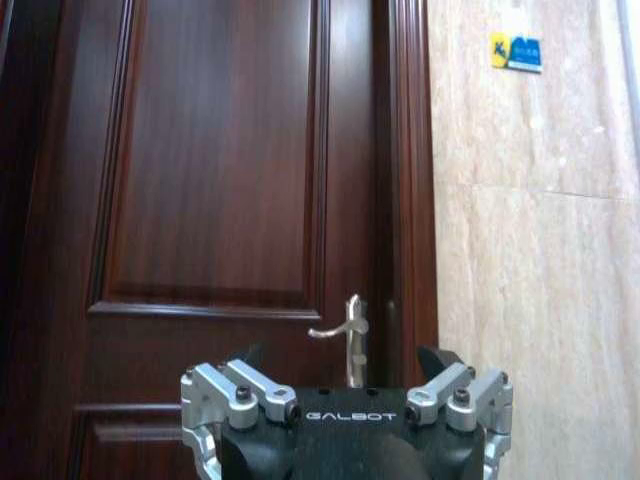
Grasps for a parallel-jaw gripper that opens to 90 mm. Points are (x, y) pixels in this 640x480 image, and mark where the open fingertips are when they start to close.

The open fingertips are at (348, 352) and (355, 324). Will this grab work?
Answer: No

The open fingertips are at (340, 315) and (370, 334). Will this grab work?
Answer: No

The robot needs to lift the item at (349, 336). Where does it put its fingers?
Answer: [[334, 345], [346, 311]]

